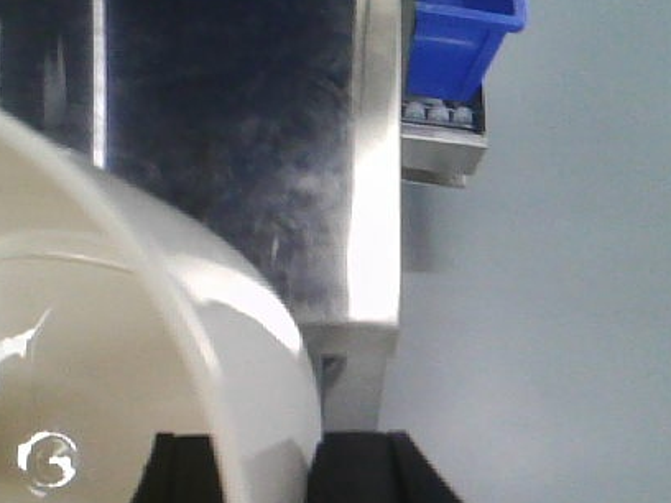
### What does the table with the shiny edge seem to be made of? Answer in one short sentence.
It seems to be made of shiny metal, possibly stainless steel.

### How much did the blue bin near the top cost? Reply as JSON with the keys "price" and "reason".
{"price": null, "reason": "The photo doesn't show what the blue bin cost, so I can't tell."}

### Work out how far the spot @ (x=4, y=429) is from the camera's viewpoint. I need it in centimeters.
roughly 17.2 cm

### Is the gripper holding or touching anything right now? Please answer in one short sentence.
Yes, it seems to be gripping the side of a white, rounded, bowl-like container.

